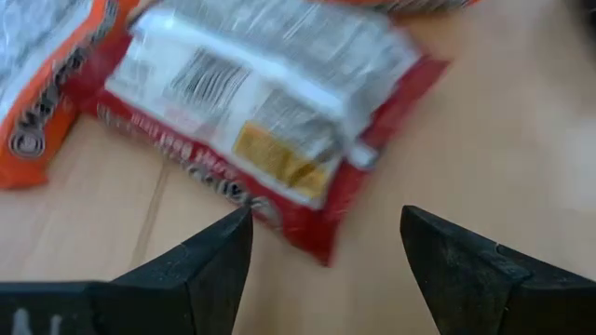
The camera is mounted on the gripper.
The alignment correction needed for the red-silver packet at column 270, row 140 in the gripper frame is 2 cm left and 3 cm up.
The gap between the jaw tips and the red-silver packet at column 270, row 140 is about 4 cm.
